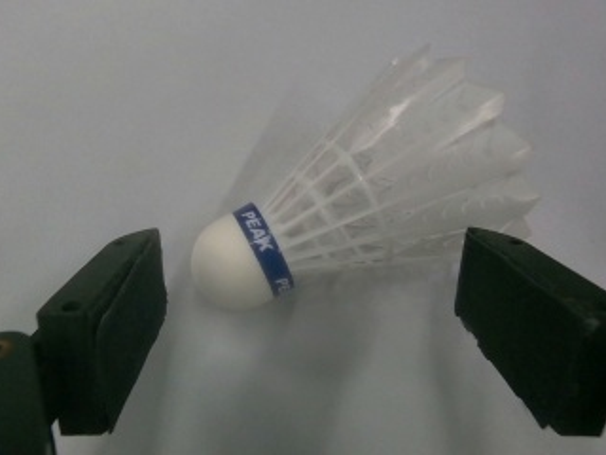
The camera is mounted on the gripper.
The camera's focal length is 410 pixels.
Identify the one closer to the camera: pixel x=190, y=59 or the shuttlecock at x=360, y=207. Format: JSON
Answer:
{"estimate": "shuttlecock at x=360, y=207"}
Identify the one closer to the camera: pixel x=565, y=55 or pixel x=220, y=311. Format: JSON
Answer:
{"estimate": "pixel x=220, y=311"}
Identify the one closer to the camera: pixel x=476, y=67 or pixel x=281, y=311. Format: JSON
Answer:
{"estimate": "pixel x=281, y=311"}
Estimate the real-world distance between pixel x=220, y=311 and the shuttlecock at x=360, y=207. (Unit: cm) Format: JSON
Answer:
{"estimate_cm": 4.9}
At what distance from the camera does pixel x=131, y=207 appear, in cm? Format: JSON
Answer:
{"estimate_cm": 12.5}
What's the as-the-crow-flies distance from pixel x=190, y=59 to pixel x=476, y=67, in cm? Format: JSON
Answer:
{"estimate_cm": 13.3}
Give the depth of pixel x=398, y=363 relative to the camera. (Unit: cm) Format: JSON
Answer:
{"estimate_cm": 12.0}
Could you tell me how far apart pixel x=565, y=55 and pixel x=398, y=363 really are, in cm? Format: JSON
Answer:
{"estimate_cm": 19.3}
